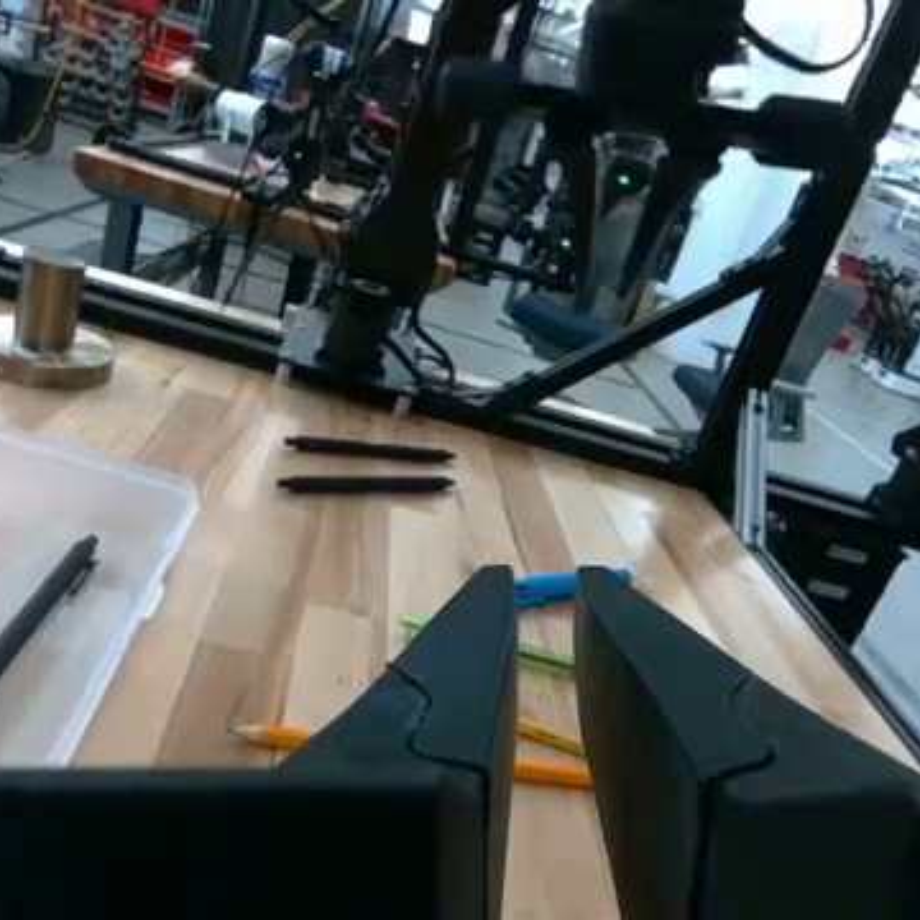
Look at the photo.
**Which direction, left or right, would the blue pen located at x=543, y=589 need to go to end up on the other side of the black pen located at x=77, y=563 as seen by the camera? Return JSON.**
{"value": "left"}

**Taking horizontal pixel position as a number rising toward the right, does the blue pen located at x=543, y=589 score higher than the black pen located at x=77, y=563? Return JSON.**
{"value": "yes"}

